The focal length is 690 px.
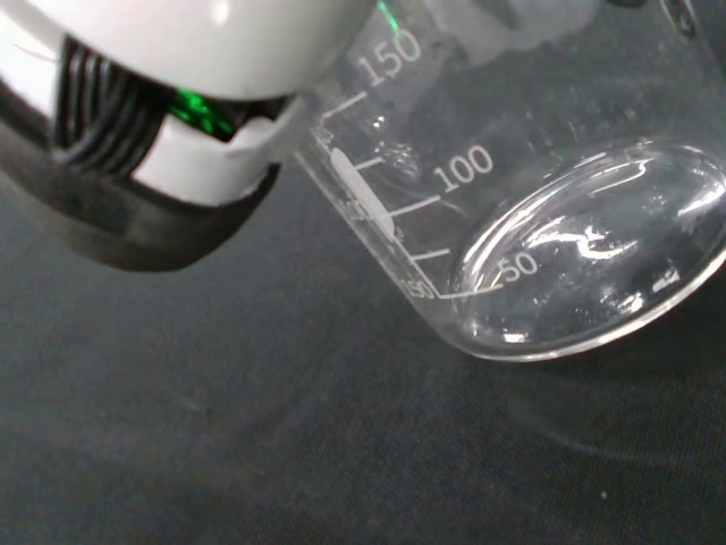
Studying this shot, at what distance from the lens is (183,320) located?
0.21m

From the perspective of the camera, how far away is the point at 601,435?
4.65 inches

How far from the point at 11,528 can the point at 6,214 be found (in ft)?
0.86

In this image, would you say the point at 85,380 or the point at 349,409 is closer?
the point at 349,409

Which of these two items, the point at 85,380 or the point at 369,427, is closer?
the point at 369,427

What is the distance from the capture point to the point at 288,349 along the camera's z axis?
0.18m

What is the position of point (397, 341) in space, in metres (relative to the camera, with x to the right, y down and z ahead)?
(0.007, 0.016, 0.160)

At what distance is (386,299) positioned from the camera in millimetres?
174

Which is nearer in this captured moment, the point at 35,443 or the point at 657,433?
the point at 657,433

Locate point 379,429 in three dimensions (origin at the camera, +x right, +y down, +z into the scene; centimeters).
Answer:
(0.3, 3.2, 14.3)

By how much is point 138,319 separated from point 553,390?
14.7 cm

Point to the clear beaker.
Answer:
(533,244)

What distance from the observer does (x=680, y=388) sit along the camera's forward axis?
0.12 m

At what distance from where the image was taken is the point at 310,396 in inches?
6.32

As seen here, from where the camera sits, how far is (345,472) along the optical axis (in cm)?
13.9

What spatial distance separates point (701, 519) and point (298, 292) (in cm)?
11.9

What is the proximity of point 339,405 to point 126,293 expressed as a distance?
12.4 centimetres

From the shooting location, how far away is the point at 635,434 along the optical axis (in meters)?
0.12
